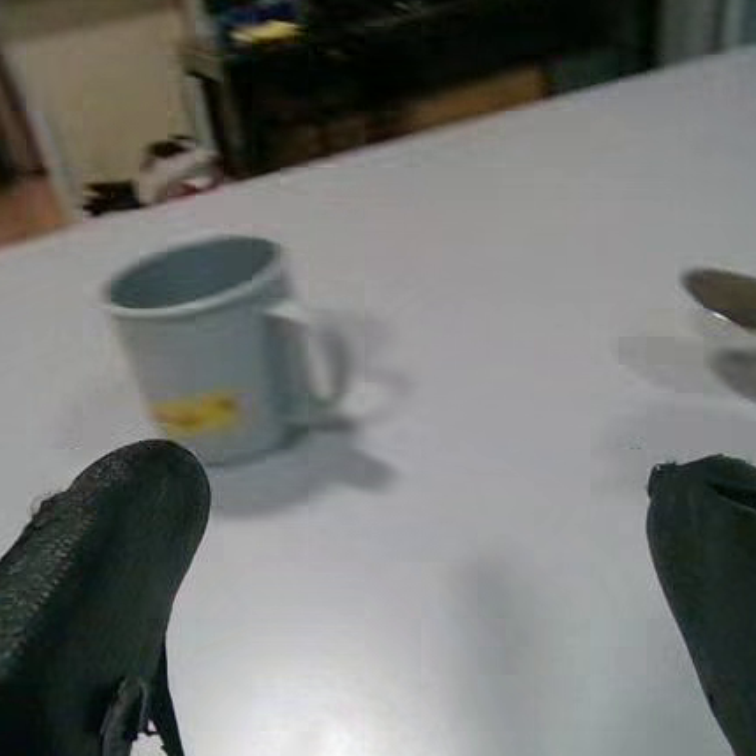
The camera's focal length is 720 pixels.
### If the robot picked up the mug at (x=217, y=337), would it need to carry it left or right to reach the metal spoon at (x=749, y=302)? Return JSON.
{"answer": "right"}

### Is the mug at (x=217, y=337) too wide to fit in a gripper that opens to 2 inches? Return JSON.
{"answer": true}

